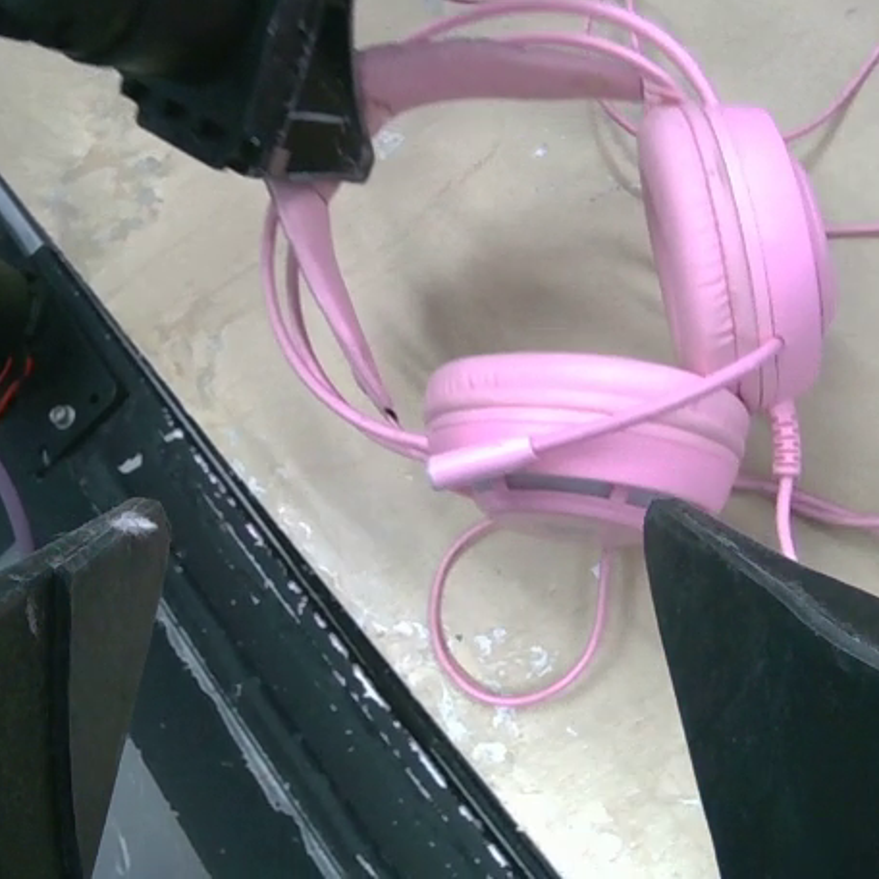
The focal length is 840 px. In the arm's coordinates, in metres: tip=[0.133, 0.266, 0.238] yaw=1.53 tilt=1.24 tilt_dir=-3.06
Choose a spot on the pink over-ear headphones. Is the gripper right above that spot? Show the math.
Pink over-ear headphones: pixel (569, 436)
Where the gripper would land: (587, 626)
Error right in the picture ≈ 0.017 m, ignoring height (the point only appears left of the landing spot because of the viewpoint)
Error up in the picture ≈ 0.040 m
Picture right, in the arm's axes = (cos(yaw), sin(yaw)) = (cos(1.53), sin(1.53)) = (0.041, 0.999)
Picture up, in the arm's axes = (-sin(yaw), cos(yaw)) = (-0.999, 0.041)
Move = error right · picture right + error up · picture up = 0.017 · (0.041, 0.999) + 0.040 · (-0.999, 0.041) = (-0.039, 0.019) m
Target = tip + move = (0.133, 0.266) + (-0.039, 0.019) = (0.094, 0.285) m
Length of the move = √((-0.039)² + 0.019²) = 0.043 m
Lined up (within 0.02 m)? 0.043 ≥ 0.02, so no
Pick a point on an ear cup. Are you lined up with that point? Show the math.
Ear cup: pixel (735, 224)
Where the gripper would land: (587, 626)
Error right in the picture ≈ 0.068 m
Error up in the picture ≈ 0.098 m
Picture right, in the arm's axes = (cos(yaw), sin(yaw)) = (cos(1.53), sin(1.53)) = (0.041, 0.999)
Picture up, in the arm's axes = (-sin(yaw), cos(yaw)) = (-0.999, 0.041)
Move = error right · picture right + error up · picture up = 0.068 · (0.041, 0.999) + 0.098 · (-0.999, 0.041) = (-0.095, 0.072) m
Target = tip + move = (0.133, 0.266) + (-0.095, 0.072) = (0.038, 0.338) m
Length of the move = √((-0.095)² + 0.072²) = 0.119 m
Lined up (within 0.02 m)? 0.119 ≥ 0.02, so no
